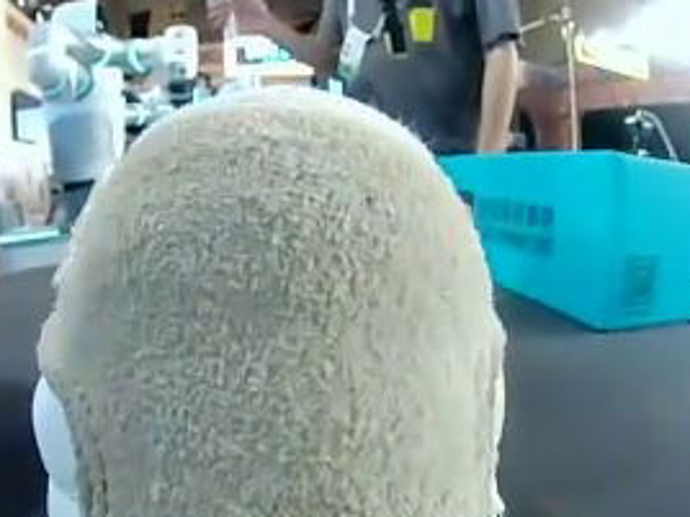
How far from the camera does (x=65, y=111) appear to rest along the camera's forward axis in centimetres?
174.0

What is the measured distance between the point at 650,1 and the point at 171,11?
17.516ft

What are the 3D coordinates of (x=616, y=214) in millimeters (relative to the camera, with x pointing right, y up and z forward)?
(213, 41, 387)

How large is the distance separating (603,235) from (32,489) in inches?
16.30

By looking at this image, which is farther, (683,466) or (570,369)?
(570,369)

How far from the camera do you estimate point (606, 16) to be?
4.85 m

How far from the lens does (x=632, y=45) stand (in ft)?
15.58

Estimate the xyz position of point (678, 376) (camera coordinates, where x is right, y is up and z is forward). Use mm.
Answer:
(222, -67, 301)

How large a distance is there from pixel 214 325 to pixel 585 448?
0.22 metres

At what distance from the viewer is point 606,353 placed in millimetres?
349

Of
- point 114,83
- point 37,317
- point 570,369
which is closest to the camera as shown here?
point 570,369

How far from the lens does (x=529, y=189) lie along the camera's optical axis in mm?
495

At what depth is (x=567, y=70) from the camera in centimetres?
524.5

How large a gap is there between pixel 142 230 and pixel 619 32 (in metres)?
6.09

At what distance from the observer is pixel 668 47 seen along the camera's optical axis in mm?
4493

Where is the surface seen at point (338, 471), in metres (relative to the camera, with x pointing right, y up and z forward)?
(0.000, -0.020, 0.049)

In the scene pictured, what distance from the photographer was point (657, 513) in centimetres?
16.5

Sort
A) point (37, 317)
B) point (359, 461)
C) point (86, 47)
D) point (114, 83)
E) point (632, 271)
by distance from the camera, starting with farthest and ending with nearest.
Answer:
point (114, 83) → point (86, 47) → point (37, 317) → point (632, 271) → point (359, 461)

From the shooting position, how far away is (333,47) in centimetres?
123.4

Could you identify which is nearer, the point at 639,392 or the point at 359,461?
the point at 359,461

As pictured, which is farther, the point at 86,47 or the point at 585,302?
the point at 86,47

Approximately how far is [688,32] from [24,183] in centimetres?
678.9

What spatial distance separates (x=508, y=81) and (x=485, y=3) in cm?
17.6
